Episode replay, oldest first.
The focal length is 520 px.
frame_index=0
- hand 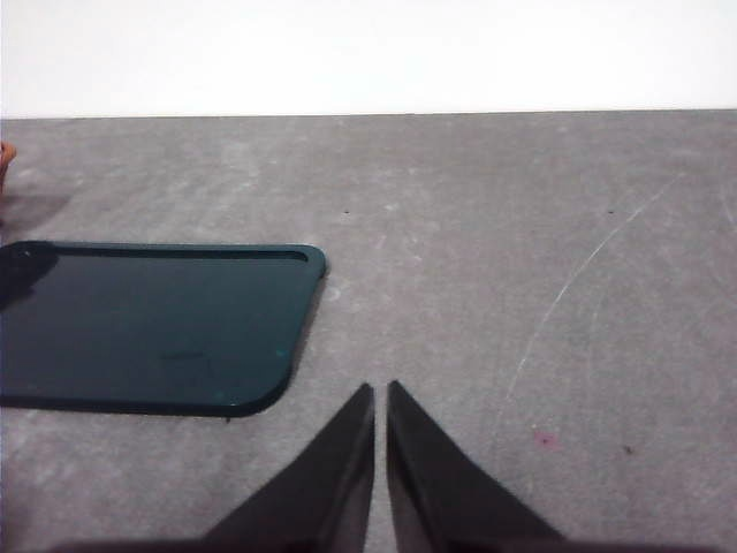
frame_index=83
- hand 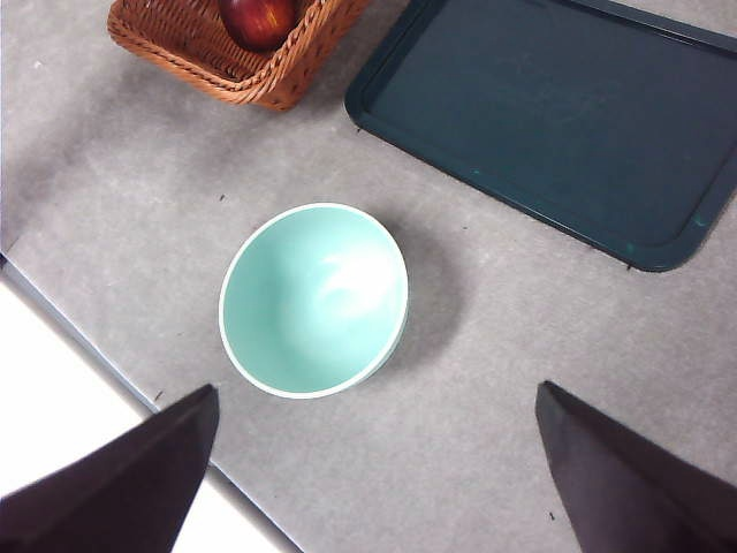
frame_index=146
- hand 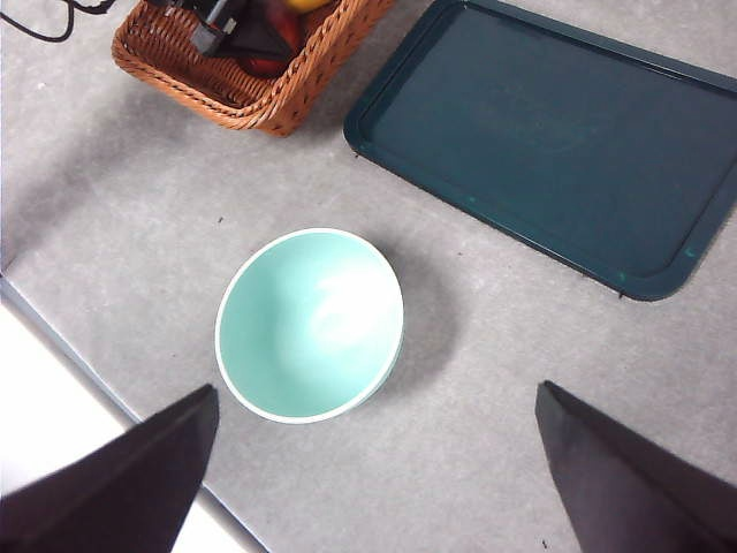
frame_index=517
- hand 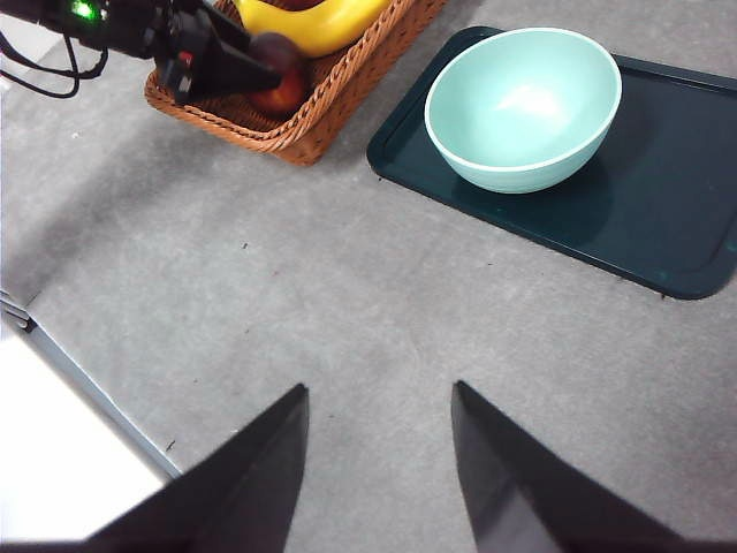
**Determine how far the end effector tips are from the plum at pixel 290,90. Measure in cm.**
36.1 cm

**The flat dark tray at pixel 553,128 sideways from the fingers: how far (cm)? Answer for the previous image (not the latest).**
12.4 cm right

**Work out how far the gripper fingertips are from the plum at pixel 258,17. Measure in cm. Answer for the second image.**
37.7 cm

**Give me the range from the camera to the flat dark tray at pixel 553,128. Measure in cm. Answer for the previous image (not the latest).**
36.8 cm

